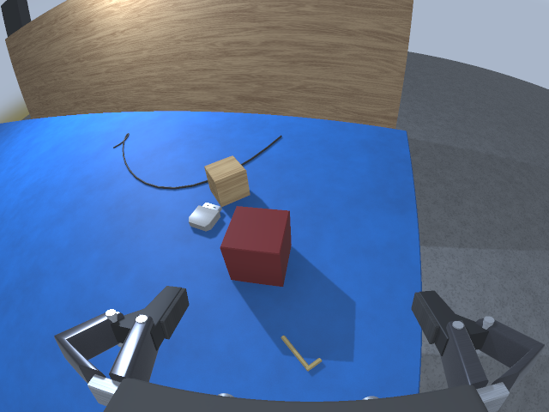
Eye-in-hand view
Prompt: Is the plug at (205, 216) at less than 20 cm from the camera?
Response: no

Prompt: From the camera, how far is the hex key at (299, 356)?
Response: 22.6 cm

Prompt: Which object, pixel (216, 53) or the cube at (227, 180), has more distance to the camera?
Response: pixel (216, 53)

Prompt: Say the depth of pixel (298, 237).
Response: 33.1 cm

